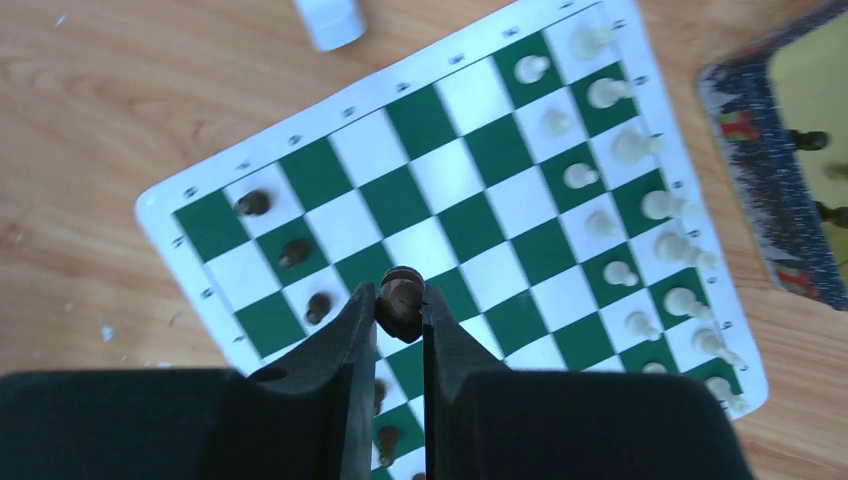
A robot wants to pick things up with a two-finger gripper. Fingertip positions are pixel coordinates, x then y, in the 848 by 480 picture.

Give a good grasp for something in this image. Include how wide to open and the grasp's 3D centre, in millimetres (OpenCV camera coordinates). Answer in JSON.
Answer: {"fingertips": [[245, 175], [267, 231]], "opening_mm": 37, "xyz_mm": [-102, -21, 270]}

